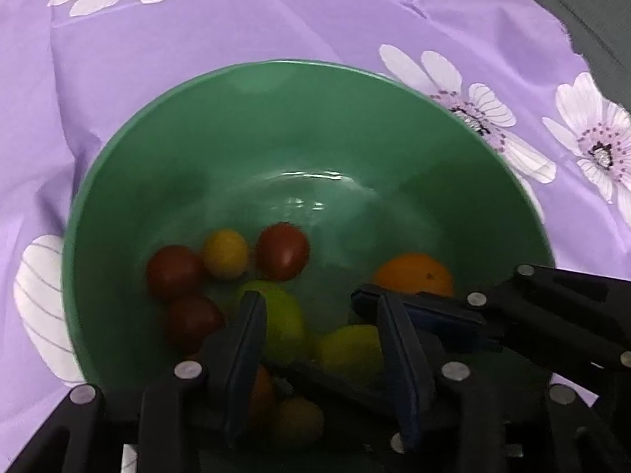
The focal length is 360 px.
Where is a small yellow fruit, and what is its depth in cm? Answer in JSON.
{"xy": [224, 251], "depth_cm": 17.1}
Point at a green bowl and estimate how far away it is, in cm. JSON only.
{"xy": [134, 192], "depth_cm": 14.3}
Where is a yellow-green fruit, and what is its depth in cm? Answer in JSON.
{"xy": [350, 350], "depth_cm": 14.7}
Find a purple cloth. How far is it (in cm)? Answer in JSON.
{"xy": [87, 61], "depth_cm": 23.6}
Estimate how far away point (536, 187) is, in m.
0.32
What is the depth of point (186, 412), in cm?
6.3
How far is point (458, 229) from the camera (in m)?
0.20
